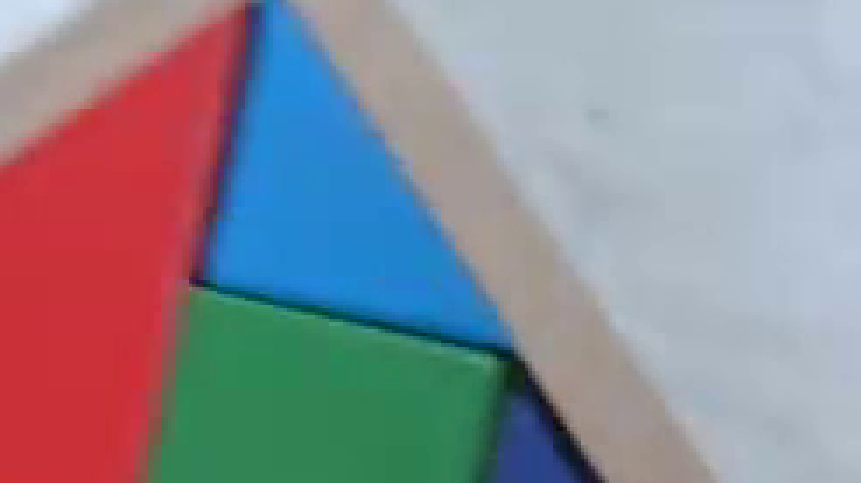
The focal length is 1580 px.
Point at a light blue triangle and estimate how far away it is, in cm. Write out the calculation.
Pixel: (323, 225)
Endpoints: (214, 286), (398, 164)
Span in pixels = sqrt((398 - 214)^2 + (286 - 164)^2) = 221 px
Physical span ≈ 2.4 cm
Distance from the camera = focal length * physical span / span in pixels = 1580 * 2.4 / 221 = 17.2 cm
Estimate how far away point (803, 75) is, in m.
0.171
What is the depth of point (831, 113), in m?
0.170
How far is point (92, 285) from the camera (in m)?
0.175
